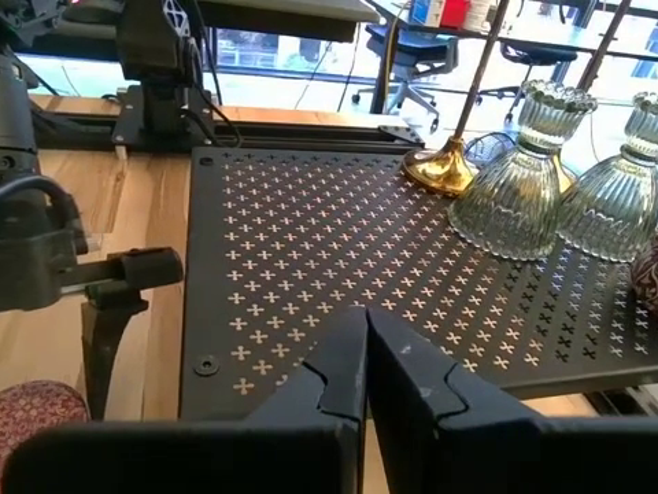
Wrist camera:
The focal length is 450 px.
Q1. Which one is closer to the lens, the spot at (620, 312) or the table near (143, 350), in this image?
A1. the spot at (620, 312)

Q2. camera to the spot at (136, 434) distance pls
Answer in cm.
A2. 3.4 cm

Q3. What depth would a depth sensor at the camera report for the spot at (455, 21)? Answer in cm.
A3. 211.8 cm

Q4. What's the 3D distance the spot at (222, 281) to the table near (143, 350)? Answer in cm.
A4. 16.8 cm

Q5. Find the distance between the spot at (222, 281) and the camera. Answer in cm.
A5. 20.6 cm

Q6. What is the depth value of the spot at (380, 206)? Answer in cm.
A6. 28.9 cm

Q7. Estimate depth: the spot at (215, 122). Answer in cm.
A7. 63.2 cm

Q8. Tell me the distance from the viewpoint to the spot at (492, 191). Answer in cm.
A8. 26.9 cm

